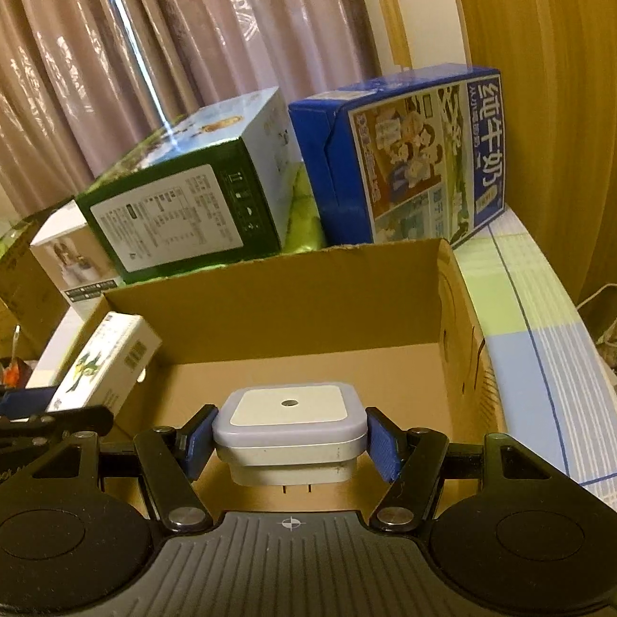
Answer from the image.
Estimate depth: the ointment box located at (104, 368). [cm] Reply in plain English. The depth of the ointment box located at (104, 368) is 18.8 cm.
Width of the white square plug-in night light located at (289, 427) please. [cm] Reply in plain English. The estimated width of the white square plug-in night light located at (289, 427) is 5.2 cm.
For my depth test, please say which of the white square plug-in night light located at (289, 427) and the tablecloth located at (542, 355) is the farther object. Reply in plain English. Checking the white square plug-in night light located at (289, 427) against the tablecloth located at (542, 355), the farther from the camera turns out to be the tablecloth.
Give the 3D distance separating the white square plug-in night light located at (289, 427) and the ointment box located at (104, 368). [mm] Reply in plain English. Measured point to point, the white square plug-in night light located at (289, 427) and the ointment box located at (104, 368) are 131 mm apart.
